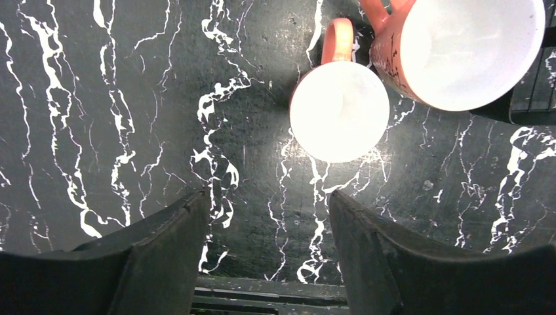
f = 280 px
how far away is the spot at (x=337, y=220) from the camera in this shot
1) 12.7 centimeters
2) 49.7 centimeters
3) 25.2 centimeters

1)

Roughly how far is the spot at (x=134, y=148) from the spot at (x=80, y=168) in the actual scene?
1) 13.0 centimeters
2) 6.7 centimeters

2)

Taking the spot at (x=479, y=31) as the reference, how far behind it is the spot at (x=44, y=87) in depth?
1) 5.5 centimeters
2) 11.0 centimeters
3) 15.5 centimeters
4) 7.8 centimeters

2)

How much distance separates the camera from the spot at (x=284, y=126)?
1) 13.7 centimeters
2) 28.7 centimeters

2)

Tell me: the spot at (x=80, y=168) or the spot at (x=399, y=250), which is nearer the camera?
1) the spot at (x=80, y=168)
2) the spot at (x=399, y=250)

2)

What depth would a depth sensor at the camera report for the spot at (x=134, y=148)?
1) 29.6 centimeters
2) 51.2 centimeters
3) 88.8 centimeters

1)

